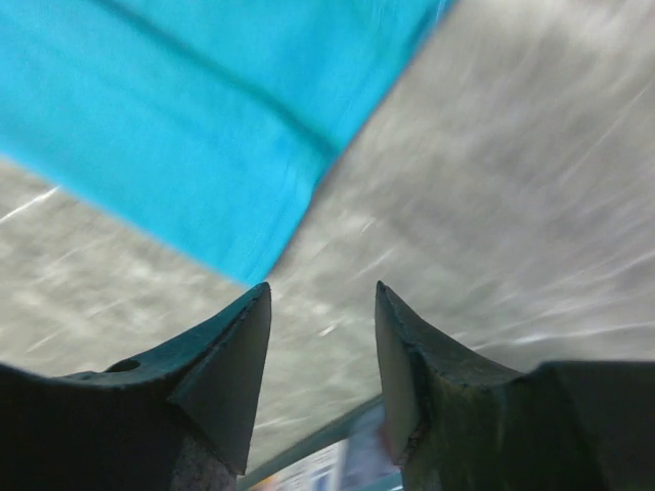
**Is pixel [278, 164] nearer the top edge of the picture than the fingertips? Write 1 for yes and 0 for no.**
1

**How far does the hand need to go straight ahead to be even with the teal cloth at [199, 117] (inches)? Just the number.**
3.1

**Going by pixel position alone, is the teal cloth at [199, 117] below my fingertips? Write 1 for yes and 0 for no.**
0

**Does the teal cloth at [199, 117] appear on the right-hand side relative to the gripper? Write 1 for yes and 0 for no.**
0

